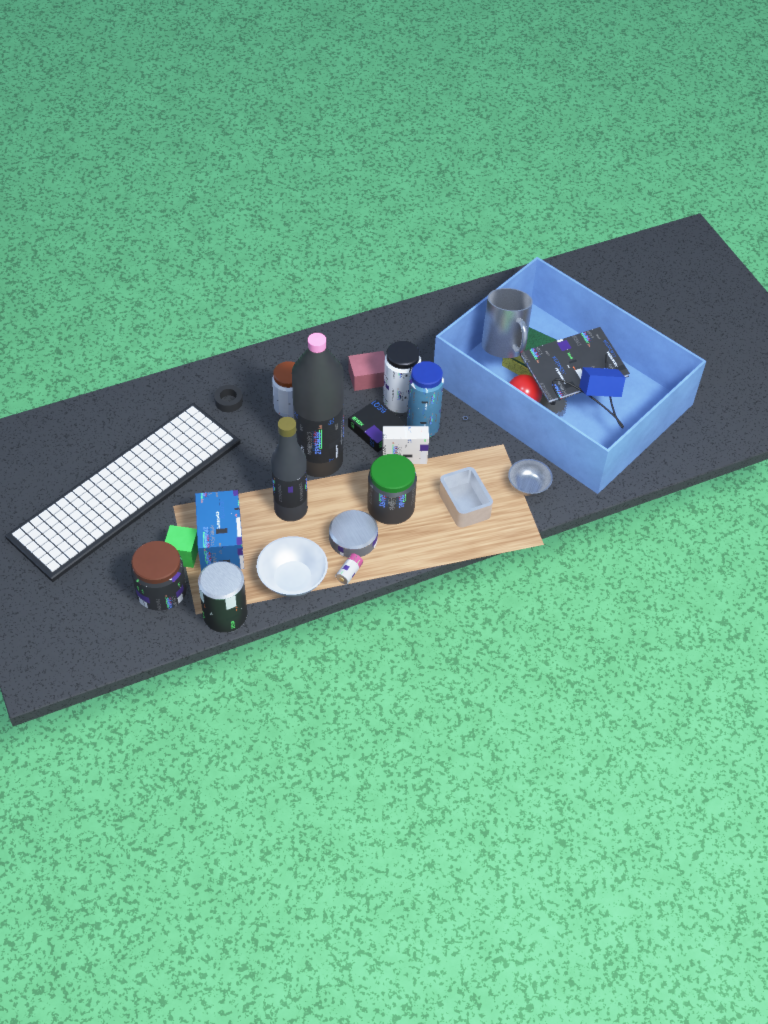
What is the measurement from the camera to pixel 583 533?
3.372 m

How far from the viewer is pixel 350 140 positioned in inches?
168.14

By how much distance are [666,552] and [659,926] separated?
0.948m

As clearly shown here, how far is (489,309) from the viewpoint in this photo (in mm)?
2490

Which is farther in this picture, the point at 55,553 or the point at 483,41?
the point at 483,41

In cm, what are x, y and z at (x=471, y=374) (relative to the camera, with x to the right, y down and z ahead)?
(16.2, -25.5, 251.1)

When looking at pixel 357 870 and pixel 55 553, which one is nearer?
pixel 55 553

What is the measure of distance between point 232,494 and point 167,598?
0.218m

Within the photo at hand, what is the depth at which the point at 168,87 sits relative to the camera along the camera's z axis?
4.409 meters

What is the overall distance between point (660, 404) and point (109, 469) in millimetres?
997

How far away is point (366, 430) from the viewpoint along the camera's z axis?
2.497 m

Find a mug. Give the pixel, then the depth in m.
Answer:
[506, 322], 2.480 m

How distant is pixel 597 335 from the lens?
2.555m

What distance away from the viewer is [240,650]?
314.4cm

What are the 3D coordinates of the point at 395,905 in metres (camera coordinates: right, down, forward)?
(0.024, 0.809, 2.789)

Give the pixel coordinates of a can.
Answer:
(223,596)

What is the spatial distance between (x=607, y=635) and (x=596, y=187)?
1.617 metres

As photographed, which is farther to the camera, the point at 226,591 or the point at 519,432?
the point at 519,432

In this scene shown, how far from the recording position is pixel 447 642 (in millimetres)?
3172
